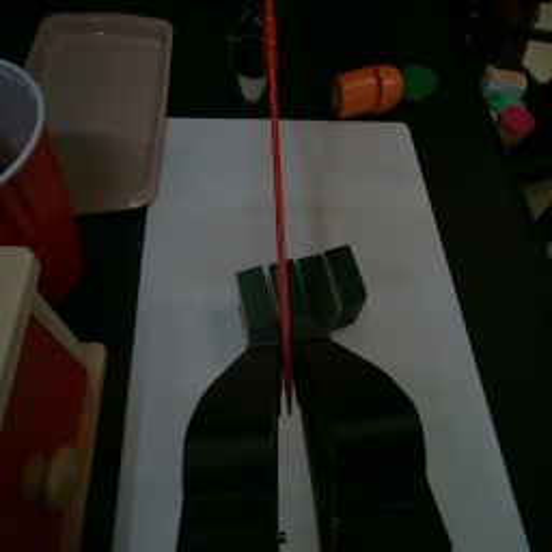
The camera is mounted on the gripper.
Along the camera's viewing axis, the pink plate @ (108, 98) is 33.1 cm out.
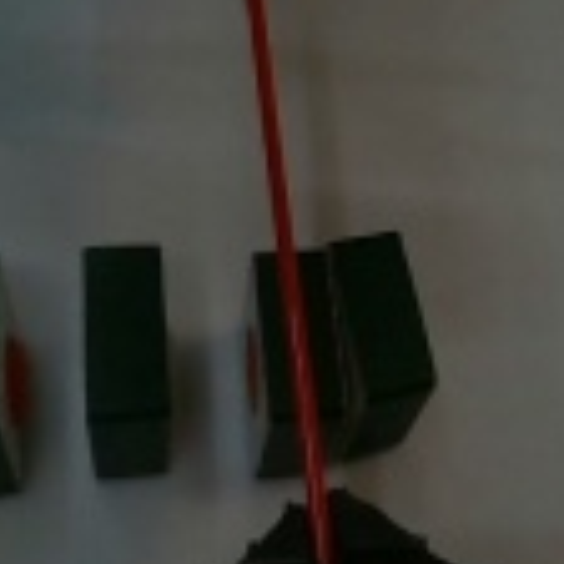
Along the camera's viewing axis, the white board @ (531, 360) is 23.1 cm out.
